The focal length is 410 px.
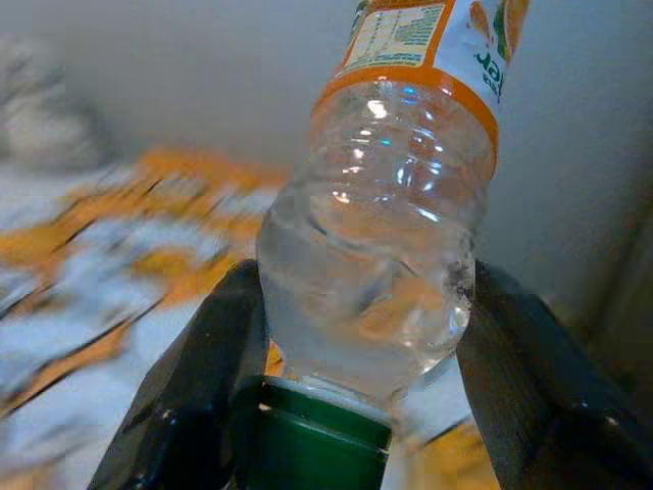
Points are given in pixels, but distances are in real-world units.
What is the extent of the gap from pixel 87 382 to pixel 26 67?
2.970 ft

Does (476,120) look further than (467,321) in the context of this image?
Yes

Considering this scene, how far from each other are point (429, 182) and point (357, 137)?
21mm

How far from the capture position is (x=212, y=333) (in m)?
0.068

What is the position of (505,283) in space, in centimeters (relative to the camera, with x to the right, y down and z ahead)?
(3.6, 0.8, 8.3)

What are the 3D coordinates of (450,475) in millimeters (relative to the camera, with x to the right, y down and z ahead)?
(101, 187, 333)

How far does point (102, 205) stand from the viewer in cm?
76.7

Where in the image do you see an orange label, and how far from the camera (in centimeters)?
(406, 43), 11.1 centimeters

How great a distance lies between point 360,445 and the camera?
0.247 feet

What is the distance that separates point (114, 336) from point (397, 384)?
421 mm

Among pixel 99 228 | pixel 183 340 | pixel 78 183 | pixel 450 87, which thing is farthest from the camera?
pixel 78 183

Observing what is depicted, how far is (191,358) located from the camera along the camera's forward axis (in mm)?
63

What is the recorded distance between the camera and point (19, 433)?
31.5 cm

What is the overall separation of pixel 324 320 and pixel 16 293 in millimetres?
529

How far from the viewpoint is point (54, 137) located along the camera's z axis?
937 mm

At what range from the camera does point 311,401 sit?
0.078m

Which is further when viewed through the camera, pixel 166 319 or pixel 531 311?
pixel 166 319

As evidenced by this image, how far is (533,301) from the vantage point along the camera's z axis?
0.076m
